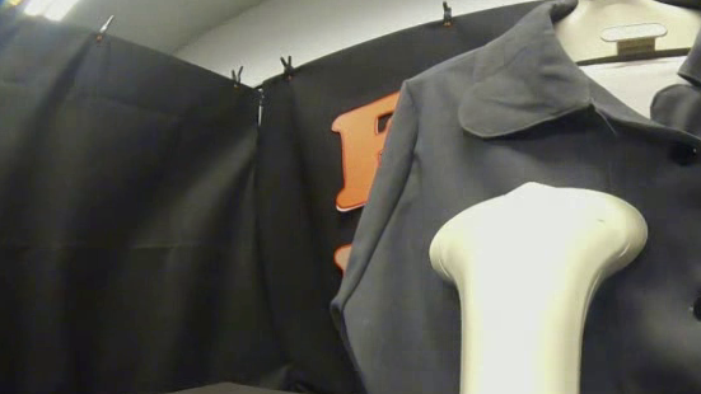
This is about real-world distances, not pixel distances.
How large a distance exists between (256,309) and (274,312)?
0.066 m

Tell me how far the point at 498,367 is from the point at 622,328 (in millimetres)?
113

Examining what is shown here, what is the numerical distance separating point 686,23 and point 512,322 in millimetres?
307

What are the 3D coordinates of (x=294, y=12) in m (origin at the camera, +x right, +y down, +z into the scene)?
(-0.478, -1.344, 2.433)

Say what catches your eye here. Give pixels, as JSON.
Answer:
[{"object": "cream mannequin-style hanger", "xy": [625, 13]}]

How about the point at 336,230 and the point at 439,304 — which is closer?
the point at 439,304

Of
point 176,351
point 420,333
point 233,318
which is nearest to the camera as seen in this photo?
point 420,333

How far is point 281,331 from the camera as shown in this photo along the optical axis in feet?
3.994

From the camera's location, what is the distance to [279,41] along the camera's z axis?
2375 millimetres

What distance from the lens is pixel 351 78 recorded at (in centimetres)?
130.7

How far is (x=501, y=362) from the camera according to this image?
0.345ft

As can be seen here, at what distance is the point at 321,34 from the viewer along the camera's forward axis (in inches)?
85.91

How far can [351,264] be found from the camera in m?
0.269

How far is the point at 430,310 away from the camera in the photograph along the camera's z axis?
0.239m

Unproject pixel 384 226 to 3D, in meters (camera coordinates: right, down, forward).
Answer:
(0.023, 0.023, 0.277)

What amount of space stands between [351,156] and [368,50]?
0.446 m

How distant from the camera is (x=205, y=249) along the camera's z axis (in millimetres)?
1142

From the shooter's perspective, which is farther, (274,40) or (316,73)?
(274,40)
